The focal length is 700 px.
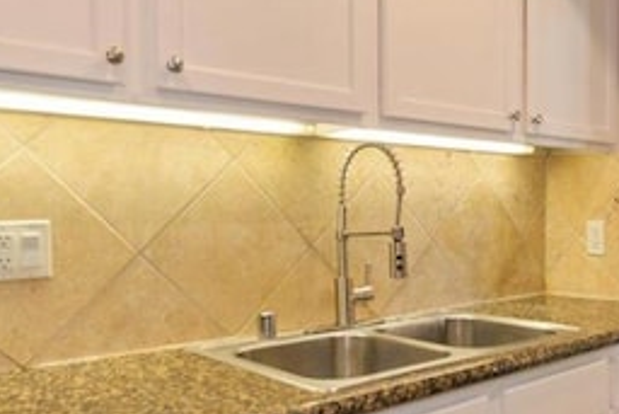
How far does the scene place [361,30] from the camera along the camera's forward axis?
5.38 feet

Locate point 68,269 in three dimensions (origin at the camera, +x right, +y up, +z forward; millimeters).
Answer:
(-469, -130, 1596)

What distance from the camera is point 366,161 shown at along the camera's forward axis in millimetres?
2015

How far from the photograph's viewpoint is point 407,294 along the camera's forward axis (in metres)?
2.09

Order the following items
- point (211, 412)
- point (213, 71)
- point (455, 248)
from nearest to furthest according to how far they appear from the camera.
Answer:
1. point (211, 412)
2. point (213, 71)
3. point (455, 248)

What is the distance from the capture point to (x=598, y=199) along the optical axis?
2.29m

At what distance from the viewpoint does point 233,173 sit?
1.79m

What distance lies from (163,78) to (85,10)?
163mm

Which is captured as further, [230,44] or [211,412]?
[230,44]

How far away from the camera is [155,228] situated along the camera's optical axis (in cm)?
169

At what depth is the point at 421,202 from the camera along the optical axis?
2.13m

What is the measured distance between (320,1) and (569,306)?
1280 millimetres

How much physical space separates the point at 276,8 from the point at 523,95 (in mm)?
813

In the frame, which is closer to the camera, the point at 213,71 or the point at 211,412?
the point at 211,412

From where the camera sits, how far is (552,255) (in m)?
2.44

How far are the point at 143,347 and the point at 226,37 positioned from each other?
70 cm

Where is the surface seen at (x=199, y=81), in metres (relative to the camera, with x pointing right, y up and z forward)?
(-0.19, 0.24, 1.43)

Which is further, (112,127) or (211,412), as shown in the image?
(112,127)

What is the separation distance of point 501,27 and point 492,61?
110 mm

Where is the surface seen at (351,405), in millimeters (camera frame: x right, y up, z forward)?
(79, -342, 1225)

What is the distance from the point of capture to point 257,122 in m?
1.70

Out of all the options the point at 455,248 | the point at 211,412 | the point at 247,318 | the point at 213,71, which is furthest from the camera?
the point at 455,248

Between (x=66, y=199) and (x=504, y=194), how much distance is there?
1363 millimetres
